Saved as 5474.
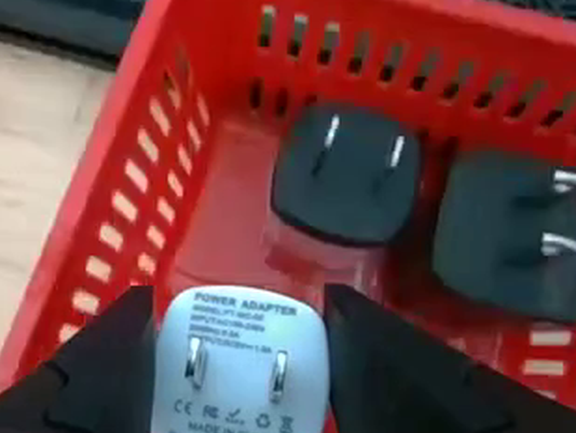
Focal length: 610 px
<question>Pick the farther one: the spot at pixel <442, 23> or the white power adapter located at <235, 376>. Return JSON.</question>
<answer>{"result": "spot at pixel <442, 23>"}</answer>
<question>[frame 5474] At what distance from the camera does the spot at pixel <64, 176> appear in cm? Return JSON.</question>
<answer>{"result_cm": 16.0}</answer>
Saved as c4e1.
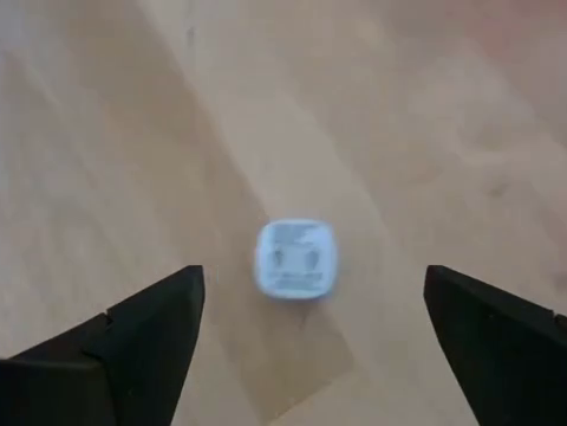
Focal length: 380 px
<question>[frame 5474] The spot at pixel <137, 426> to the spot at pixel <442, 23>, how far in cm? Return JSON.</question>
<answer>{"result_cm": 9.0}</answer>
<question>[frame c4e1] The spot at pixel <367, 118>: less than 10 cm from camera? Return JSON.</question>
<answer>{"result": false}</answer>
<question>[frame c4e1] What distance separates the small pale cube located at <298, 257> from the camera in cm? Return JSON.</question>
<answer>{"result_cm": 17.1}</answer>
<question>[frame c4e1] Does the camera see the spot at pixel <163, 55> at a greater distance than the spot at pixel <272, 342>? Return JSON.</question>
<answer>{"result": true}</answer>
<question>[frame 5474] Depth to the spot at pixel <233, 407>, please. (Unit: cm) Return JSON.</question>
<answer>{"result_cm": 9.1}</answer>
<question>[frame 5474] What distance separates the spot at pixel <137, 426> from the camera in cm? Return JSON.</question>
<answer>{"result_cm": 8.0}</answer>
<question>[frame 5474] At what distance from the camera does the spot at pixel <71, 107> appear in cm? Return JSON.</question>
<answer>{"result_cm": 16.6}</answer>
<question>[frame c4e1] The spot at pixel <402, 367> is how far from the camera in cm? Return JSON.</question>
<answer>{"result_cm": 16.2}</answer>
